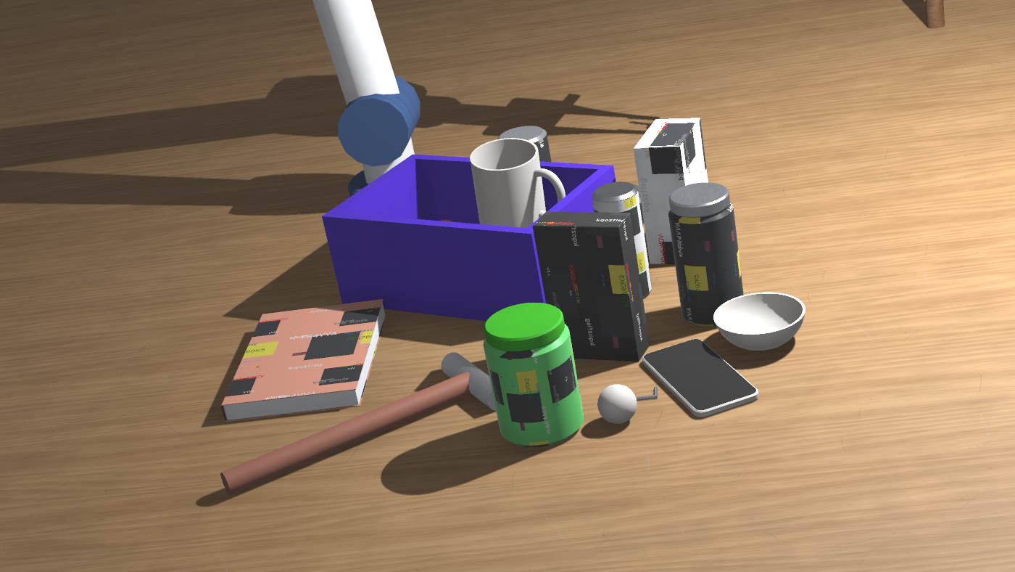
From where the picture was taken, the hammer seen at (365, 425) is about 5 feet away.
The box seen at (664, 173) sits 6 feet from the camera.
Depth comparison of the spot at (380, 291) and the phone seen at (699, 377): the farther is the spot at (380, 291).
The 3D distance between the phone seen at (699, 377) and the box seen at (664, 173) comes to 1 foot.
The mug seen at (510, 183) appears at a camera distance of 6 feet.
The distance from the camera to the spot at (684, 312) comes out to 6 feet.
